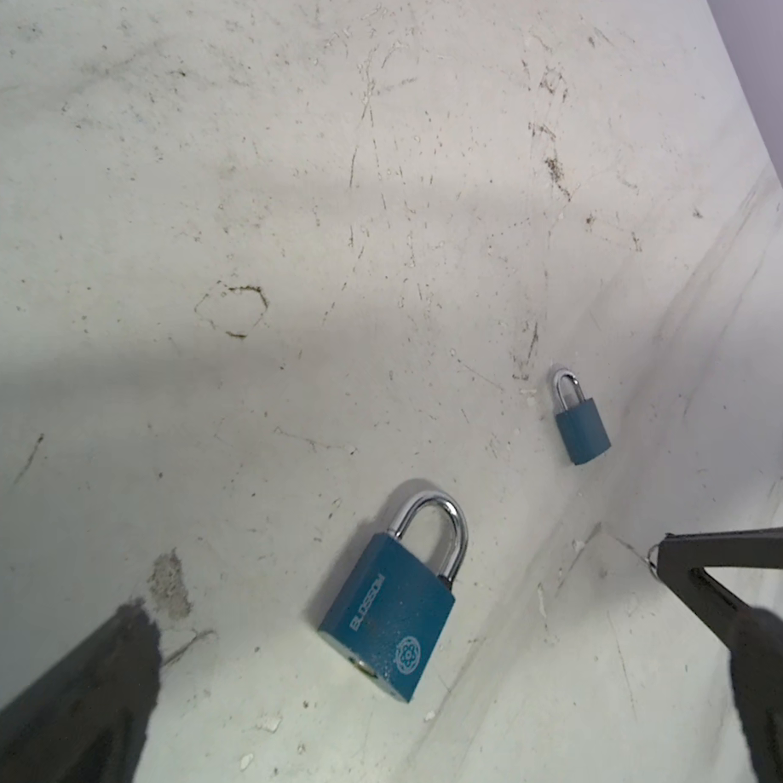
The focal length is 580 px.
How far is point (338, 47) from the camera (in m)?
0.274
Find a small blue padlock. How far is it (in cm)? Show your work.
Position in the image: (389, 613)
Edge pixels: (361, 669), (448, 496)
Size in the image = √((448 − 361)² + (669 − 496)²) = 194 px
True size ≈ 6.5 cm
Distance = focal length × true size ÷ size in the image = 580 × 6.5 ÷ 194 = 19.4 cm
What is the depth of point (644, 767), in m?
0.247
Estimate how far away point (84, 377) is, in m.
0.171
